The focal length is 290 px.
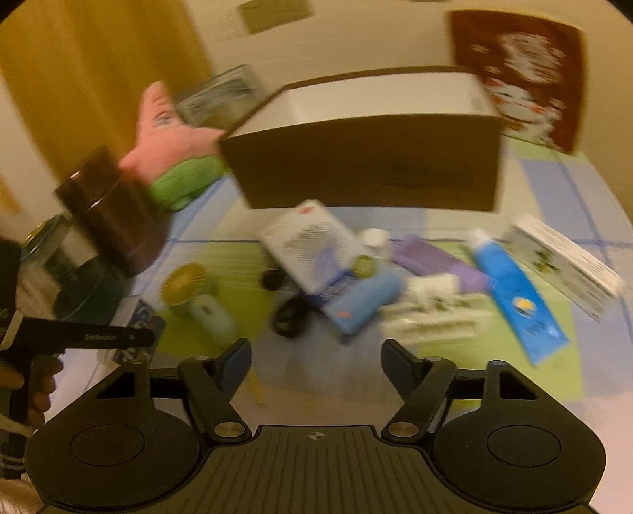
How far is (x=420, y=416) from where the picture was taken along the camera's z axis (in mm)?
62

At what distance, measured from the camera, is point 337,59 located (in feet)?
1.770

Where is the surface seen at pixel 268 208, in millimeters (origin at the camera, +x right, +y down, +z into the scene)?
(-67, -92, 405)

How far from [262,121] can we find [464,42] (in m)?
0.358

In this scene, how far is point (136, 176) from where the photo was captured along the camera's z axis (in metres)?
0.421

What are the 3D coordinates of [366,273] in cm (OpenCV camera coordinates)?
(3.8, 0.0, 22.5)

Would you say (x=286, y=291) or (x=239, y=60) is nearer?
(x=286, y=291)

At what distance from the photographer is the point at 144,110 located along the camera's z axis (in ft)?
1.399

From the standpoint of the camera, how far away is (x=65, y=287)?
0.280 meters

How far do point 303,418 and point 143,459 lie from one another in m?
0.179

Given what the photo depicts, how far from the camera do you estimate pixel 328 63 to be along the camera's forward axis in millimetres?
551

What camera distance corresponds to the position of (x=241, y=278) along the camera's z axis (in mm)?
330

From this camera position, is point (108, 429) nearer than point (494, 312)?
Yes

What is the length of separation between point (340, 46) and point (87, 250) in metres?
0.627

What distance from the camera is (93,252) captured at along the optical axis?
332 mm

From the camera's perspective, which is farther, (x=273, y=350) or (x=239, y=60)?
(x=239, y=60)

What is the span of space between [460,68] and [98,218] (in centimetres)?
58.9
